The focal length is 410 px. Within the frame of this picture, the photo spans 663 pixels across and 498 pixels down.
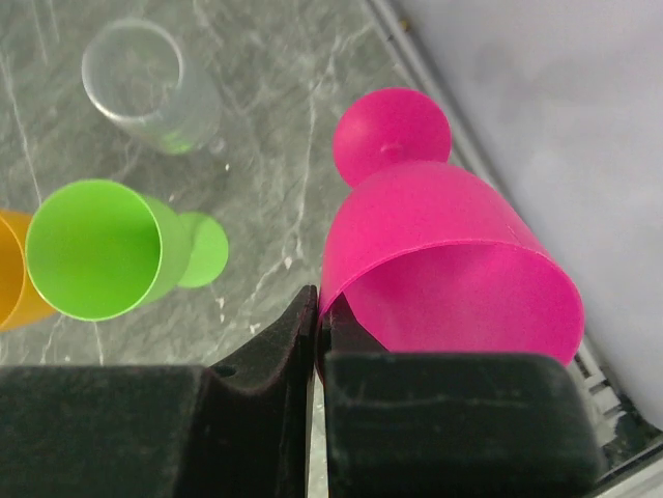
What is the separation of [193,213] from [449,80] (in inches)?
11.51

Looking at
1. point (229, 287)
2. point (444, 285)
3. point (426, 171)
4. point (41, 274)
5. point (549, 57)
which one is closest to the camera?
point (426, 171)

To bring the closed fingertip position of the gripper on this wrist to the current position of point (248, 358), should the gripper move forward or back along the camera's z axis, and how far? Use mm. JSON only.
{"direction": "back", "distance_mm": 67}

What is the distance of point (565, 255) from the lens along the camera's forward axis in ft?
1.29

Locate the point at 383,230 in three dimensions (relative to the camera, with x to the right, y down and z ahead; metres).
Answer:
(0.013, -0.004, 0.117)

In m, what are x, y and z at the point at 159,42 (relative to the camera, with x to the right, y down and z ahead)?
(-0.104, -0.118, 0.233)

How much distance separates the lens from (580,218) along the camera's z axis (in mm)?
339

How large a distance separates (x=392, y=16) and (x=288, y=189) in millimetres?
207

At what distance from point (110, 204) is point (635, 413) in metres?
0.52

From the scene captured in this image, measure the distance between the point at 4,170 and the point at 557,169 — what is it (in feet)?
1.71

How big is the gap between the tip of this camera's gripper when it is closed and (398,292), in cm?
4.3

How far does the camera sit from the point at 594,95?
0.841 feet

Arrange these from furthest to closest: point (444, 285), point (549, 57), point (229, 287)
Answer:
1. point (229, 287)
2. point (549, 57)
3. point (444, 285)

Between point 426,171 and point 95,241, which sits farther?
point 95,241

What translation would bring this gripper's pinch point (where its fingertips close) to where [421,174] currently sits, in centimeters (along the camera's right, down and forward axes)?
(3.0, -4.1, -1.3)

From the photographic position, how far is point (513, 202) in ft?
1.42

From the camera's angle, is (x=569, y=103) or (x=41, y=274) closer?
(x=41, y=274)

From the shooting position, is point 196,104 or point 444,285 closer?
point 444,285

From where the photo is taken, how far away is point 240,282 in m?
0.41

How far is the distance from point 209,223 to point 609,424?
451mm

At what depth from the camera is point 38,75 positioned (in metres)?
0.41

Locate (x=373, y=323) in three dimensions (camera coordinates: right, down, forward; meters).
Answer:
(0.014, 0.032, 0.171)

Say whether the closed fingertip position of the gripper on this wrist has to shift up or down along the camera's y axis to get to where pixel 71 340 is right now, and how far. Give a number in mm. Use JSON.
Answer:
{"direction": "down", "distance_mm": 78}

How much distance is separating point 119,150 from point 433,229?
0.40 meters

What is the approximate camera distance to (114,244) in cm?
30.6

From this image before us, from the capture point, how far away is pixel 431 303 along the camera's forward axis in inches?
6.93

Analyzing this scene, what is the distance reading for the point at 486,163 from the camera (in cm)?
41.8
